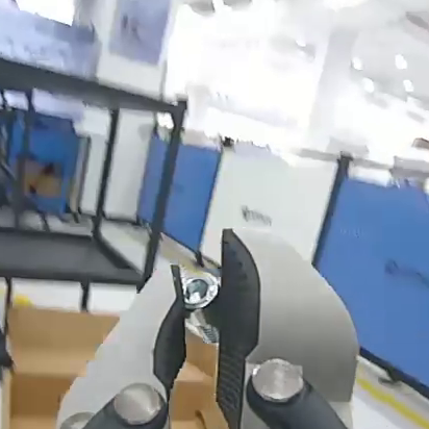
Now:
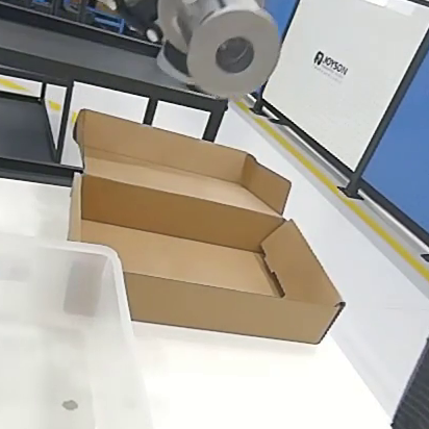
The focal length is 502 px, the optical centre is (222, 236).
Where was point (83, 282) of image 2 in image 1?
out of view
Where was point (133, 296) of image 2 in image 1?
out of view
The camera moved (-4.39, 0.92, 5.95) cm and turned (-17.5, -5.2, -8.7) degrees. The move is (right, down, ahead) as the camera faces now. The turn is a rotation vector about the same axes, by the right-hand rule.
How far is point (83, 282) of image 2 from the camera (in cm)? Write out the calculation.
In image 1: out of view, so can't triangulate
Depth ~ 48.5 cm
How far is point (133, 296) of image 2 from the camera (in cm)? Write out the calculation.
In image 1: out of view, so can't triangulate
Depth ~ 53.2 cm
